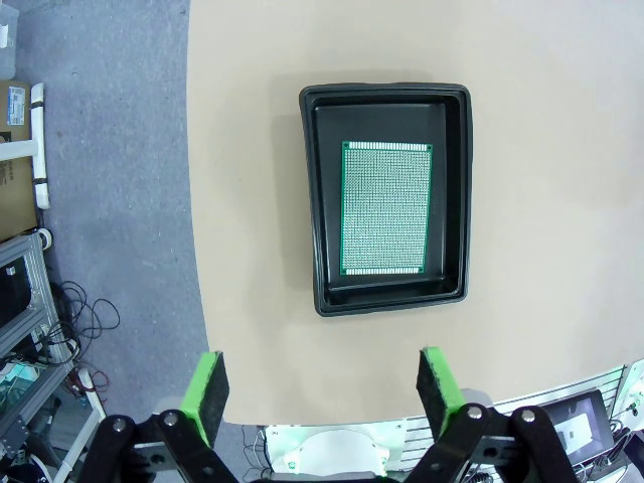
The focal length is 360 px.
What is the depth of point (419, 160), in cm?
30.4
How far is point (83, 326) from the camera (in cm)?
127.3
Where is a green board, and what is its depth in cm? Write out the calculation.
Position in the image: (385, 175)
Endpoints: (384, 274), (387, 143)
Size in the image = sqrt((387 - 384)**2 + (274 - 143)**2) = 131 px
Physical size ~ 11.8 cm
Depth = focal length * physical size / size in the image = 360 * 11.8 / 131 = 32.4 cm
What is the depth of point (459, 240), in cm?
30.1
